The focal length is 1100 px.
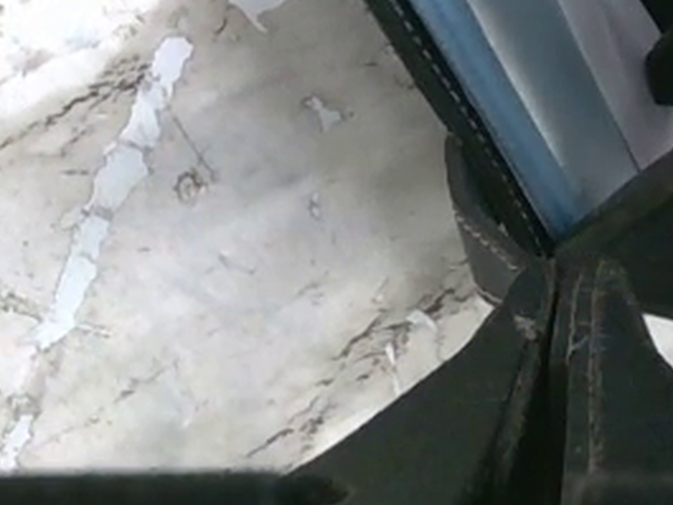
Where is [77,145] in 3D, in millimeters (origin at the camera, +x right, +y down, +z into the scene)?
(-47, -21, 224)

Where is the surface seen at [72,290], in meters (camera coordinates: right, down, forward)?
(-0.048, 0.006, 0.229)

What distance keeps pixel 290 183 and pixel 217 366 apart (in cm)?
4.0

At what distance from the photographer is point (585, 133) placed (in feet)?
0.670

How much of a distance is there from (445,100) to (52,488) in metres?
0.159

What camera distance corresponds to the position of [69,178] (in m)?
0.225

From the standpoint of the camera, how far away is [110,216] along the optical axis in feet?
0.747

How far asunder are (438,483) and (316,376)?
169 mm

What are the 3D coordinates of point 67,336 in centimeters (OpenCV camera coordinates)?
(-4.9, 1.5, 23.0)

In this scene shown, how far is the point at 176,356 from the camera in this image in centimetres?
23.7

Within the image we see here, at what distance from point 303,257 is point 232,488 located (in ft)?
0.669

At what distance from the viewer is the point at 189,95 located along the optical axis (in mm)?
227

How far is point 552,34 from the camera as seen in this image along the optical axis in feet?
0.648

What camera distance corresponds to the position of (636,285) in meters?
0.189

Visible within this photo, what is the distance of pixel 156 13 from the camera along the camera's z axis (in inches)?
8.75

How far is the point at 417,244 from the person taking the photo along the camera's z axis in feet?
0.809

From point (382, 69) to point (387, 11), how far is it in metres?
0.053

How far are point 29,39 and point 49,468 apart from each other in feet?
0.268
